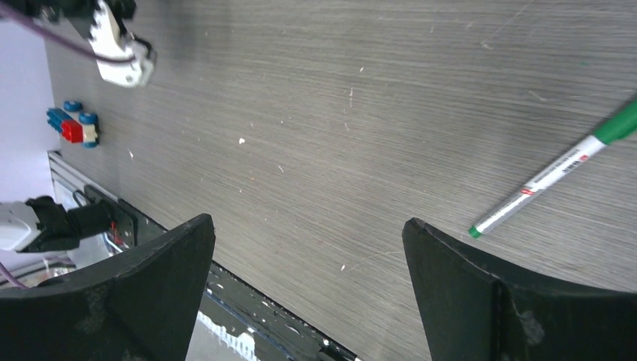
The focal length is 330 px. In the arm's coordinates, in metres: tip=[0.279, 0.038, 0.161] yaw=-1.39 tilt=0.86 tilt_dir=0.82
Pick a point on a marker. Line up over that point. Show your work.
Marker: pixel (616, 129)
Where the gripper would land: (413, 173)
Error right in the image ≈ 0.121 m
Error up in the image ≈ 0.040 m
Image right, in the arm's axes = (cos(yaw), sin(yaw)) = (cos(-1.39), sin(-1.39)) = (0.180, -0.984)
Image up, in the arm's axes = (-sin(yaw), cos(yaw)) = (0.984, 0.180)
Move = error right × image right + error up × image up = 0.121 × (0.180, -0.984) + 0.040 × (0.984, 0.180) = (0.061, -0.112) m
Goal = tip + move = (0.279, 0.038) + (0.061, -0.112) = (0.340, -0.074) m
Distance to move = √(0.061² + (-0.112)²) = 0.128 m
Lined up to begin with (within 0.02 m)? 0.128 ≥ 0.02, so no
